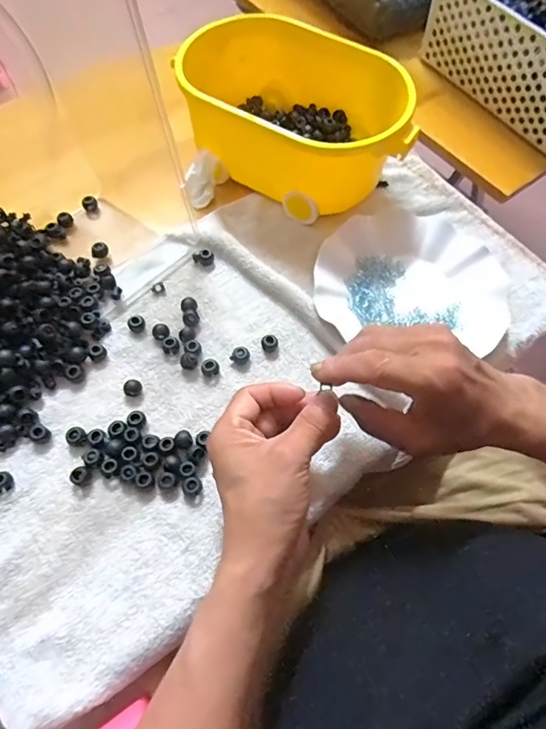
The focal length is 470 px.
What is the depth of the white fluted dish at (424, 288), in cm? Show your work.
Edge pixels: (313, 283), (508, 283)
Physical span ~ 18.9 cm
Span in pixels = 508 - 313 = 195 px
Distance = focal length * physical span / span in pixels = 470 * 18.9 / 195 = 45.6 cm
